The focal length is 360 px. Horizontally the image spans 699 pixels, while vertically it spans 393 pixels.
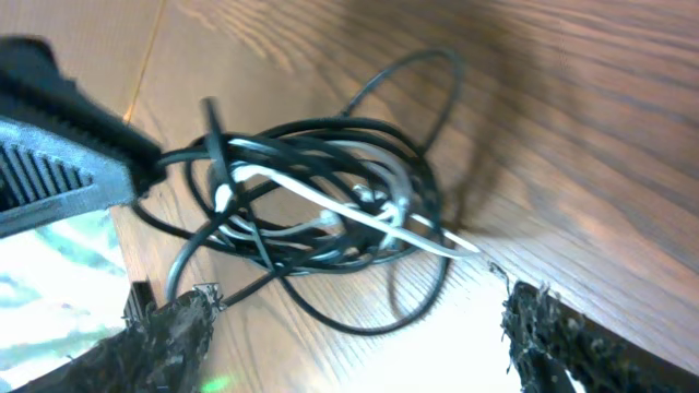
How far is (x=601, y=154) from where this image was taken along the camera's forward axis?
161 mm

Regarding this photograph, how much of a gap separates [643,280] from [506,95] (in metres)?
0.109

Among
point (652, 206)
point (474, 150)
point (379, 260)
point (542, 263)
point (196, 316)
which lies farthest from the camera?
point (379, 260)

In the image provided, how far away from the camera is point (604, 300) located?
0.153 m

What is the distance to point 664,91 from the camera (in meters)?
0.148

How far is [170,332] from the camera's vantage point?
0.278 ft

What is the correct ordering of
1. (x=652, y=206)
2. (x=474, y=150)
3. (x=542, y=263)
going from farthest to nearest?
(x=474, y=150) > (x=542, y=263) > (x=652, y=206)

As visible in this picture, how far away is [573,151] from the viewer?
0.553 ft

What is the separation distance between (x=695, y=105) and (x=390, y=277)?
170mm

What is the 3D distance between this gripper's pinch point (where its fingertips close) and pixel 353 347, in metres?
0.169

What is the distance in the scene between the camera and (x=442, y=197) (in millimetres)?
214

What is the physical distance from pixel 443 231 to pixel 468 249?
17 millimetres

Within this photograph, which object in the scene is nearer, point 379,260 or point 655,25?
point 655,25

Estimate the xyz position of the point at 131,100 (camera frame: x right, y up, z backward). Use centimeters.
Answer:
(-44.9, 19.7, -73.6)

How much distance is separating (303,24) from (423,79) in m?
0.166

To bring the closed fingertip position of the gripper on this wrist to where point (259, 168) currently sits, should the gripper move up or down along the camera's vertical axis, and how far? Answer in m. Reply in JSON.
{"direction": "up", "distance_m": 0.045}

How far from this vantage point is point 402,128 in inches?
9.50

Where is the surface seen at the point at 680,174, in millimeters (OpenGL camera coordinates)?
(135, 8, -141)

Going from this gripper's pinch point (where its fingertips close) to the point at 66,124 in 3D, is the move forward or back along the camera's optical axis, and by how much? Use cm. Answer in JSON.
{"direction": "forward", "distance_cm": 2.4}

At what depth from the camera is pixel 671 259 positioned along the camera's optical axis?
140 mm

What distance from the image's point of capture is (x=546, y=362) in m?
0.075

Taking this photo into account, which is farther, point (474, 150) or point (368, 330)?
point (368, 330)

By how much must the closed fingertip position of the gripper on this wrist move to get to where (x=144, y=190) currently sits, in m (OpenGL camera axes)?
(-0.071, 0.036, -0.030)

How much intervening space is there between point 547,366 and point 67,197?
15.1 cm

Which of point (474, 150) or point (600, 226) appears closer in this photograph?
point (600, 226)

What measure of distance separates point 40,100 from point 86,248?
90.7 cm

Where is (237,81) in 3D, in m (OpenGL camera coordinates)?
(-0.130, 0.136, -0.421)
